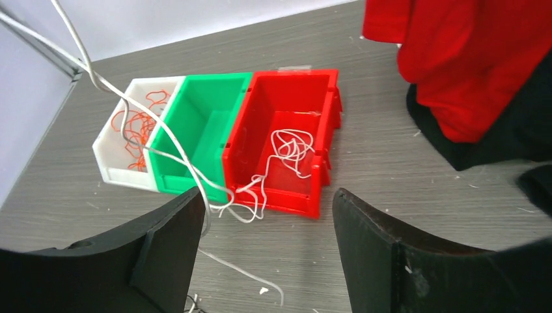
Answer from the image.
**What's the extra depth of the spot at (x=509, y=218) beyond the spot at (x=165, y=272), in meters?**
0.188

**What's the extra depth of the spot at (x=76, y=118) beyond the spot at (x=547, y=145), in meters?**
0.394

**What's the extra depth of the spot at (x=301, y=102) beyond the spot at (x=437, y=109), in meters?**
0.098

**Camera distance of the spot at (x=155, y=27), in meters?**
0.660

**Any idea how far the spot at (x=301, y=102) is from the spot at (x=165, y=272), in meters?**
0.350

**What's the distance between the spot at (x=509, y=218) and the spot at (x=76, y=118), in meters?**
0.796

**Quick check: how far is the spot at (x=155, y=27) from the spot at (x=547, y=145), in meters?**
0.729

